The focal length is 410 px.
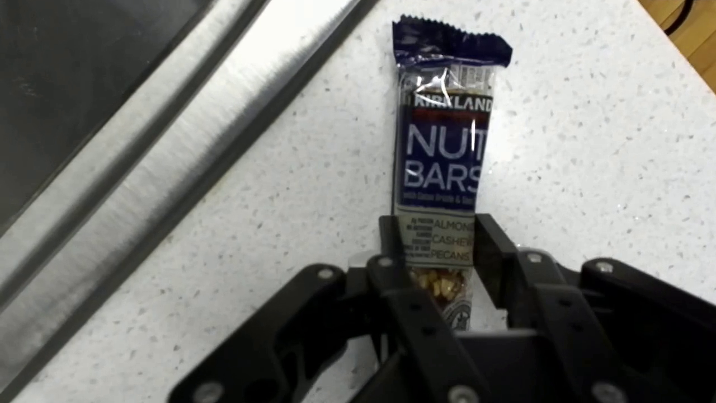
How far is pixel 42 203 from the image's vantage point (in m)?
0.176

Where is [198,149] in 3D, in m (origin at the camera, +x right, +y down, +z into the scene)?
(-0.069, -0.020, 0.174)

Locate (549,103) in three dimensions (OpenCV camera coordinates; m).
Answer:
(0.084, -0.042, 0.182)

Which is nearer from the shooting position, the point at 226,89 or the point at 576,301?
the point at 576,301

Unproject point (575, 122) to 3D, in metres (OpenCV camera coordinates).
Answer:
(0.096, -0.034, 0.184)

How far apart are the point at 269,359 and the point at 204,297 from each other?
112mm

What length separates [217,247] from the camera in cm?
18.2

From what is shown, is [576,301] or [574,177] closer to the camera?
[576,301]

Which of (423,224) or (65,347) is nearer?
(423,224)

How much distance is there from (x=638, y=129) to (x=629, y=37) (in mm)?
41

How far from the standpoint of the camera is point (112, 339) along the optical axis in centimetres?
18.5

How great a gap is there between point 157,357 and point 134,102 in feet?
0.376

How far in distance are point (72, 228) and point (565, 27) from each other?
231mm

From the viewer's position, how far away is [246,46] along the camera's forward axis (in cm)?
16.9

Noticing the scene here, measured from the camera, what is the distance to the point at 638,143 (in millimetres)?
187

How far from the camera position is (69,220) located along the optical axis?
177 mm

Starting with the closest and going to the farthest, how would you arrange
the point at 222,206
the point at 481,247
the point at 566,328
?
the point at 566,328 < the point at 481,247 < the point at 222,206

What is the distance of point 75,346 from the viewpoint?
18.4 centimetres

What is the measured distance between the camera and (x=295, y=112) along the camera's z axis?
0.579 ft

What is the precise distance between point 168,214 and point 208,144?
0.117ft

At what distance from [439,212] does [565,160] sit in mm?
70

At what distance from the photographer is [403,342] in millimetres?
87

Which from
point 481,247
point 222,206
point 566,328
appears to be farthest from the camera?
point 222,206
